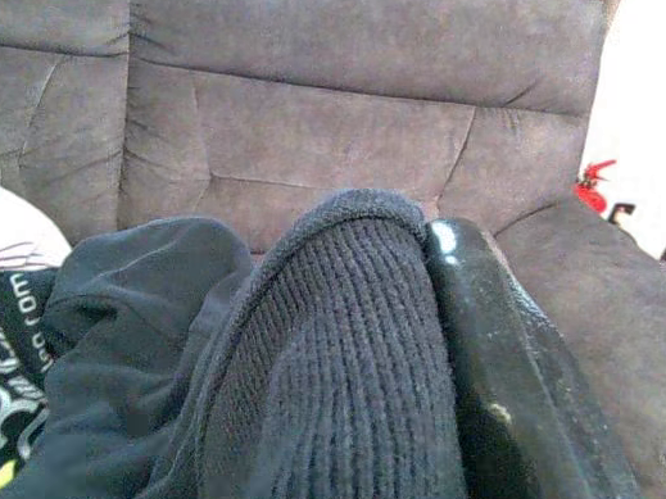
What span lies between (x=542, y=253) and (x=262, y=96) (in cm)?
56.5

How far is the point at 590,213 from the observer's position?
101.8 centimetres

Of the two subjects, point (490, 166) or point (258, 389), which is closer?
point (258, 389)

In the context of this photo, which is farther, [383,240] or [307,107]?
[307,107]

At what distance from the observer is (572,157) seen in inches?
40.46

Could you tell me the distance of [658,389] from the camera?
2.200ft

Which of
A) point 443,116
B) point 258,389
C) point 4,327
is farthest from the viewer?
point 443,116

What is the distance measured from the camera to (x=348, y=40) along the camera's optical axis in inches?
35.67

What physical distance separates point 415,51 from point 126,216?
0.582 meters

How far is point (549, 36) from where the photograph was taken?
964mm

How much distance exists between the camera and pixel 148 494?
0.108 metres

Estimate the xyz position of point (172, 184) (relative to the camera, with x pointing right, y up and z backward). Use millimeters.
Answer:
(-271, 111, -884)

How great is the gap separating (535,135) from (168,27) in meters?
0.689

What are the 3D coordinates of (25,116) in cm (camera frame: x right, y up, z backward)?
(-48.7, 21.1, -82.7)

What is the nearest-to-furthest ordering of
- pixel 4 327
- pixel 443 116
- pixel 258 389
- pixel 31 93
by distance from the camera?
pixel 258 389, pixel 4 327, pixel 31 93, pixel 443 116

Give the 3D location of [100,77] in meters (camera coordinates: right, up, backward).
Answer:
(-0.382, 0.283, -0.862)

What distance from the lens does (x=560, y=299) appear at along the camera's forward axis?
84.2 centimetres

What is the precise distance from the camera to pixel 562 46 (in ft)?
3.187

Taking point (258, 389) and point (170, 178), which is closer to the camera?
point (258, 389)

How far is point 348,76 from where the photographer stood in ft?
3.027

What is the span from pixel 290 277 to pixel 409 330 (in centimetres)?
1.9

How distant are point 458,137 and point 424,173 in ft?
0.313

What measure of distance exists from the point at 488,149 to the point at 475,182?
67 mm
